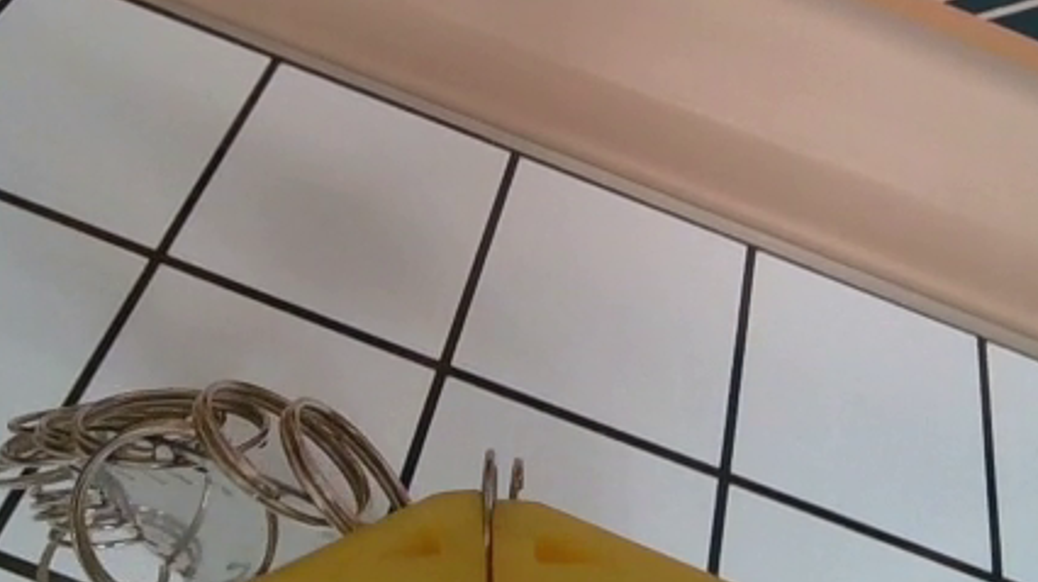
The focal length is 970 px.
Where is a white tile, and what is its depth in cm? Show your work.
Location: (595, 288)
Edges: (486, 260), (731, 356)
Span in pixels = sqrt((731 - 486)^2 + (356 - 260)^2) = 263 px
Actual span: about 9.5 cm
Depth = focal length * actual span / span in pixels = 970 * 9.5 / 263 = 35.0 cm
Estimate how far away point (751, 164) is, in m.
0.38
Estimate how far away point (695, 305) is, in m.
0.36
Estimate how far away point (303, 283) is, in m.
0.32
